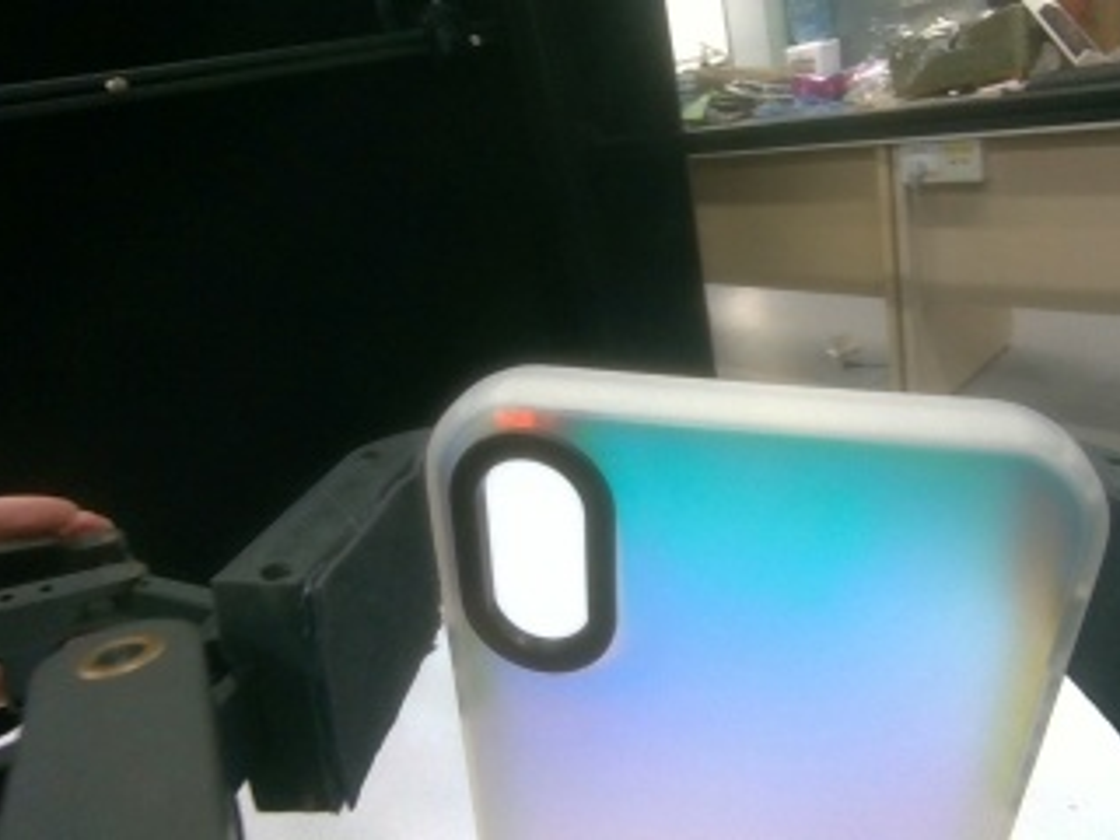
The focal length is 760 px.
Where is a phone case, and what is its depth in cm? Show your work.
Position in the image: (778, 645)
Endpoints: (442, 602), (1086, 602)
Apparent size = 1086 - 442 = 644 px
Actual size ≈ 6.8 cm
Depth = focal length · actual size / apparent size = 760 · 6.8 / 644 = 8.0 cm
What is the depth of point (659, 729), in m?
0.087
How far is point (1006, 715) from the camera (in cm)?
8.2
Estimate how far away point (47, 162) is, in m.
0.970
